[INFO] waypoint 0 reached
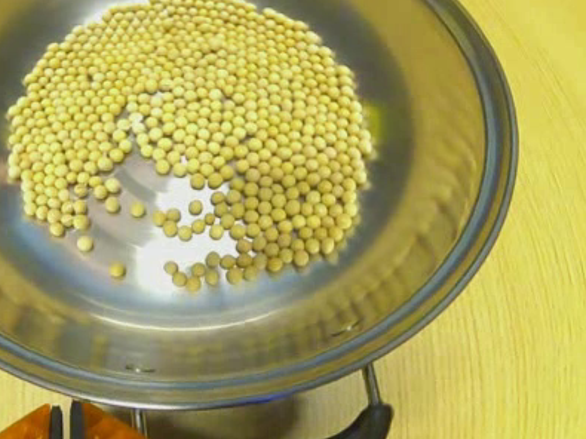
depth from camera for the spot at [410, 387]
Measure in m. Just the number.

0.21

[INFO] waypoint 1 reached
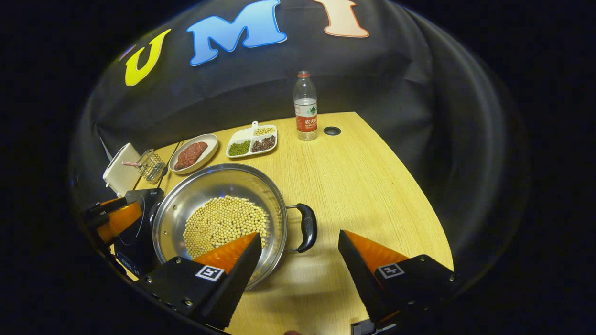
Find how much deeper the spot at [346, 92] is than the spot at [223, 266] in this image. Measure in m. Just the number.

0.42

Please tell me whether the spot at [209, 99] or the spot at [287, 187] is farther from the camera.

spot at [209, 99]

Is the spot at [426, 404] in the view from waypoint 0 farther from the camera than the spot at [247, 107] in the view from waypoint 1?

no

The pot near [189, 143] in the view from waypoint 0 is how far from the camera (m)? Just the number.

0.22

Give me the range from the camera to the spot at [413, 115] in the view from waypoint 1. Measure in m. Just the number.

0.50

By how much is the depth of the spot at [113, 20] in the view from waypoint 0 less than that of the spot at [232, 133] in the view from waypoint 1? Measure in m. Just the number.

0.31

